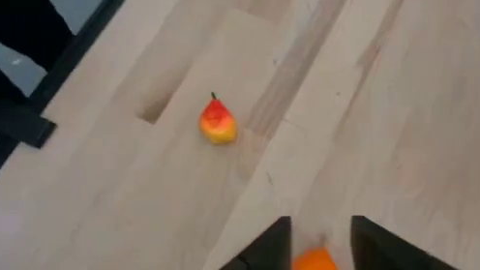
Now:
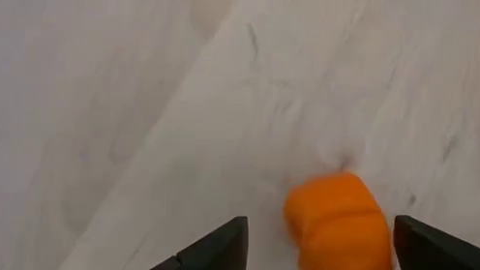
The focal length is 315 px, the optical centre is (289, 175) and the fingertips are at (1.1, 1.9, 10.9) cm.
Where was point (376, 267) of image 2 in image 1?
out of view
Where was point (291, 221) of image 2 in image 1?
out of view
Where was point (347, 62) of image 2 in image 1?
[319, 186]
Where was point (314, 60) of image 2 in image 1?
[302, 187]
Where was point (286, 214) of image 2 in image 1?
out of view
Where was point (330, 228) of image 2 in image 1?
out of view
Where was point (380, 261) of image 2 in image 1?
out of view
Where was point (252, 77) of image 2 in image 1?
[271, 198]
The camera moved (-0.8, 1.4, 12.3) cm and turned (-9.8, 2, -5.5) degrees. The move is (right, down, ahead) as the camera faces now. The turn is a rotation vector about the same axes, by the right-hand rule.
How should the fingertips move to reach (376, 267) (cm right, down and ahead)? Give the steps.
Same point in image 1: out of view, so can't triangulate
Depth ~ 9.3 cm
Right of the camera = (x - centre x) * depth / focal length = (376 - 289) * 9.3 / 315 = 2.6 cm
Down from the camera = (y - centre y) * depth / focal length = (267 - 175) * 9.3 / 315 = 2.7 cm
Offset = (right, down, depth) - fingertips = (2.6, 2.7, 9.3) - (1.1, 1.9, 10.9) = (1.5, 0.8, -1.6) cm
Is that point where the fingertips would close? yes
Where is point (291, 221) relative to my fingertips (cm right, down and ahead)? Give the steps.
Same point in image 1: out of view, so can't triangulate
Depth ~ 10.8 cm
Right of the camera = (x - centre x) * depth / focal length = (291 - 289) * 10.8 / 315 = 0.1 cm
Down from the camera = (y - centre y) * depth / focal length = (221 - 175) * 10.8 / 315 = 1.6 cm
Offset = (right, down, depth) - fingertips = (0.1, 1.6, 10.8) - (1.1, 1.9, 10.9) = (-1.0, -0.3, -0.1) cm
Is that point where the fingertips would close? yes
